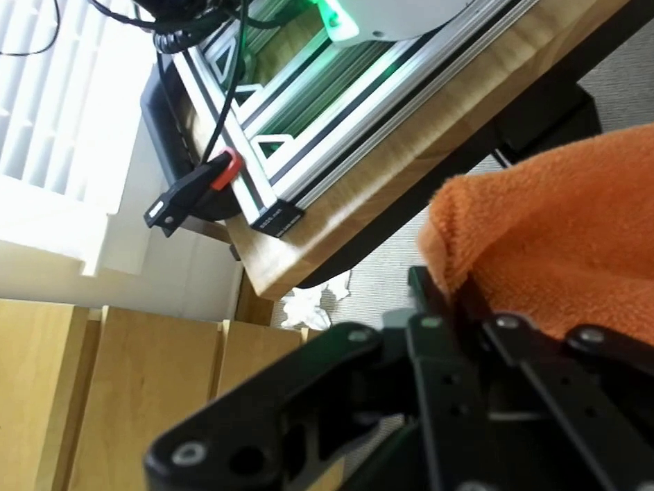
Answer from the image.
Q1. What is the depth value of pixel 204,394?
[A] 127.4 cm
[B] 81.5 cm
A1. B

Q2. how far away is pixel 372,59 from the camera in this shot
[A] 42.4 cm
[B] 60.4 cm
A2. A

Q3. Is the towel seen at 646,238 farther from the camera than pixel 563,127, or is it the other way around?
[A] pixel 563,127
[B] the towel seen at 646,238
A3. A

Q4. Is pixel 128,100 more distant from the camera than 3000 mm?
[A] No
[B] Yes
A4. A

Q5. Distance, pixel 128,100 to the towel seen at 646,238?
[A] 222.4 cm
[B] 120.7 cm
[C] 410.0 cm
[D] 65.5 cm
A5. B

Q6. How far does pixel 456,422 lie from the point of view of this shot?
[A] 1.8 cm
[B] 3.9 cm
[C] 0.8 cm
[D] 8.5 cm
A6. D

